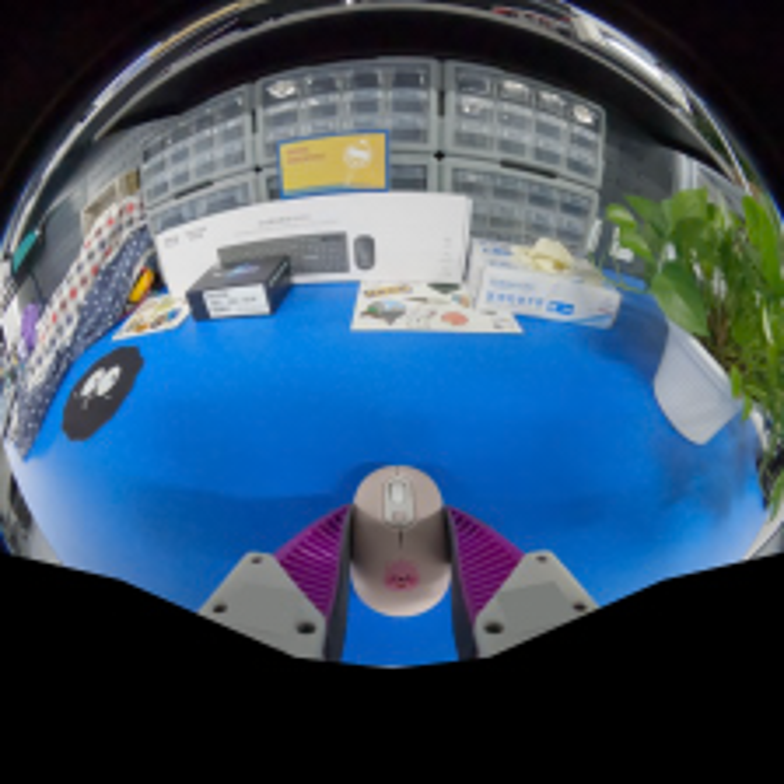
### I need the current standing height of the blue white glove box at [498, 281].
7.1 centimetres

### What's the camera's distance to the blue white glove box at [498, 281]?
35.7 centimetres

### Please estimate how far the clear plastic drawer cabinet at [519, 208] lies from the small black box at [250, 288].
43.0 centimetres

